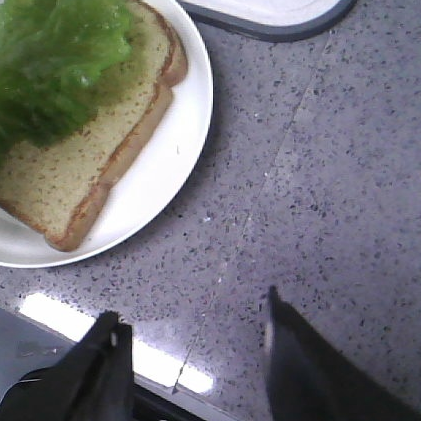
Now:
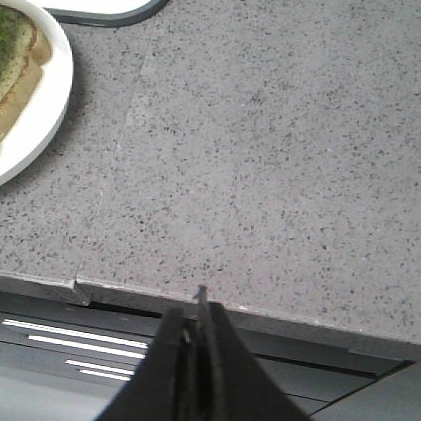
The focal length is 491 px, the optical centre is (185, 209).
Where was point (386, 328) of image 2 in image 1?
out of view
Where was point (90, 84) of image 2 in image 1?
[228, 123]
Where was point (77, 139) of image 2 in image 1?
[201, 198]
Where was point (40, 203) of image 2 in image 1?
[148, 276]
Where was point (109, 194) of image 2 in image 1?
[229, 284]
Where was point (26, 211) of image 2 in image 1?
[131, 283]
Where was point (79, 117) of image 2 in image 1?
[208, 168]
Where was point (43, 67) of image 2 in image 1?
[174, 89]
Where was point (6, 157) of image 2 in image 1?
[117, 213]
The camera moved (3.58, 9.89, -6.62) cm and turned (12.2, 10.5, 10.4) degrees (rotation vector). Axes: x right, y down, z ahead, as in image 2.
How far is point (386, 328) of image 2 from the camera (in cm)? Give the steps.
Same point in image 1: out of view, so can't triangulate
Estimated depth ≈ 25.7 cm
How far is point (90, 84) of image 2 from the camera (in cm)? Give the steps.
Same point in image 1: (228, 123)
Lens distortion: small
With the camera's turn undone = (228, 123) rotated by (-12.2, -10.5, -10.4) degrees = (131, 230)
Disparity in y = 230 - 84 = 146 px
Pixels from centre = 230 - 209 = 21 px
Depth = (focal length × move down - pixels from centre × move ahead) / disparity = (491 × 9.89 - 21 × (-6.62)) / 146 = (4855.99 - (-139.02)) / 146 = 4995.01 / 146 = 34.2 cm
